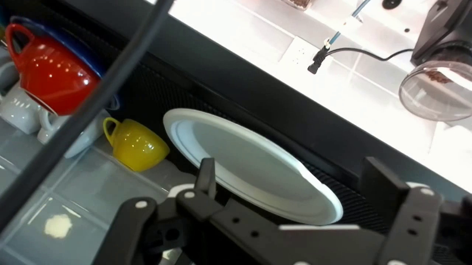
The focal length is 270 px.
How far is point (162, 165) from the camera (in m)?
0.534
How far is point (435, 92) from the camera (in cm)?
53.1
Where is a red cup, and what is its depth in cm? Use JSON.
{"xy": [55, 77], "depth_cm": 28.2}
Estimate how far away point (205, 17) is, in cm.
71.5
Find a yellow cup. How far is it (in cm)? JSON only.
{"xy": [140, 147], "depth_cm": 43.6}
